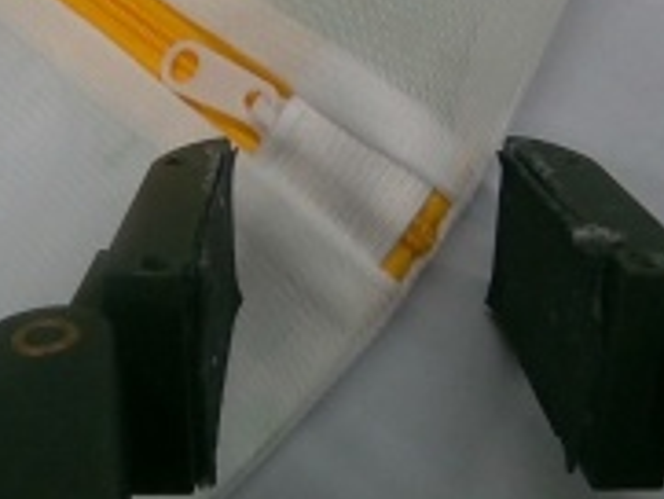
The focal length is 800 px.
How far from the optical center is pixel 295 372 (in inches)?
3.71

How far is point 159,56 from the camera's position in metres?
0.107

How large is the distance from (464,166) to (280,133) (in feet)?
0.076

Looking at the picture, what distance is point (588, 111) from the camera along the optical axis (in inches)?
4.45

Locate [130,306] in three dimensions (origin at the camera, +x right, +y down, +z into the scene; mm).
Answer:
(-17, 5, 69)

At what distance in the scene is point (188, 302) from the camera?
69mm

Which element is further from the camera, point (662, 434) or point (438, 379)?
point (438, 379)

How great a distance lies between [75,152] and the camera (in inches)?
4.16

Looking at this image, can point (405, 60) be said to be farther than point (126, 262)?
Yes

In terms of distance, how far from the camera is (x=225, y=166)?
8.9 cm

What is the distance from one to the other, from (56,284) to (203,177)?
0.029 meters

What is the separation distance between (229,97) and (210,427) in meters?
0.045

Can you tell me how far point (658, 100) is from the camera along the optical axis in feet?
0.370

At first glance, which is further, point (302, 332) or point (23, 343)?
point (302, 332)

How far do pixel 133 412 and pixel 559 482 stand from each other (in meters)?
0.058

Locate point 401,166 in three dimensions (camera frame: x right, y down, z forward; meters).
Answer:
(0.008, -0.010, 0.097)

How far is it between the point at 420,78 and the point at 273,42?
20mm

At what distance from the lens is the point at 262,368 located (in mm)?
95

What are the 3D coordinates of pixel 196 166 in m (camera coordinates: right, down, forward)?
(-0.015, -0.009, 0.087)

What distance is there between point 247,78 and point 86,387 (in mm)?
52

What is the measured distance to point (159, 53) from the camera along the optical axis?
10.7 centimetres
